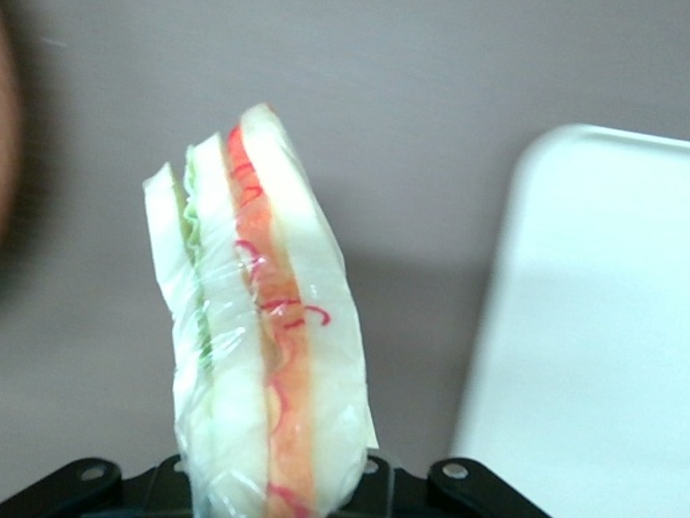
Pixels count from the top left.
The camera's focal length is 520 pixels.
closer to viewer point <330, 486> vs point <503, 82>: Point <330, 486>.
lens-to-point <522, 461> distance: 32.1cm.
point <144, 238> z distance from camera: 29.8cm.
